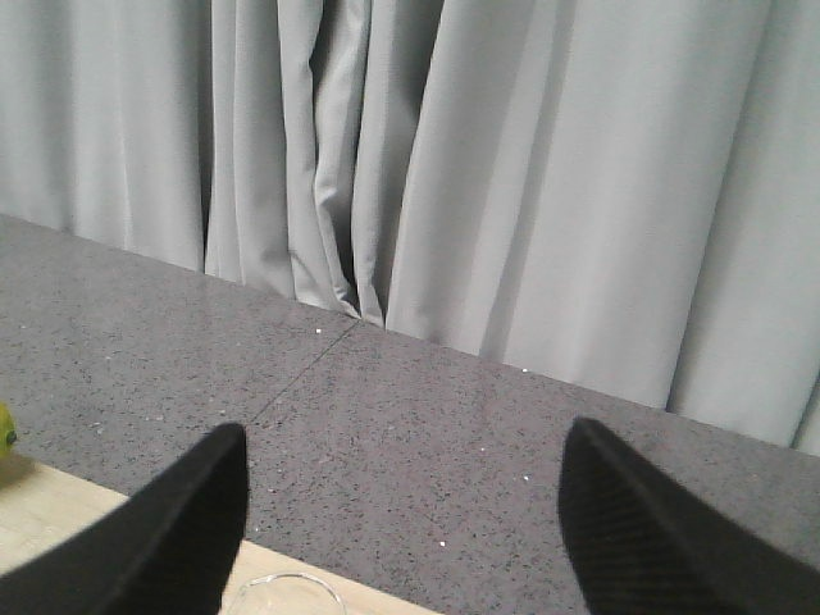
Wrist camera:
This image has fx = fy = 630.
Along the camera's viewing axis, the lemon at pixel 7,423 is 14.4 inches out.
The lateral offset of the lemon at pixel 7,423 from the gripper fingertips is 9.2 inches left.
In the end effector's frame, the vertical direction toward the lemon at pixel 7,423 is down.
